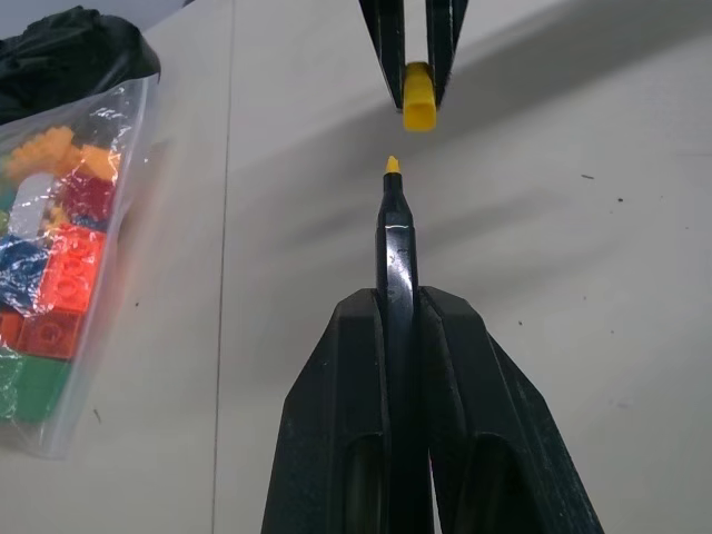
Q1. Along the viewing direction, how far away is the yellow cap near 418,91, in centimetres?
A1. 15.0

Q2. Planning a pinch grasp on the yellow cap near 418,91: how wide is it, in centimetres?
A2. 1.0

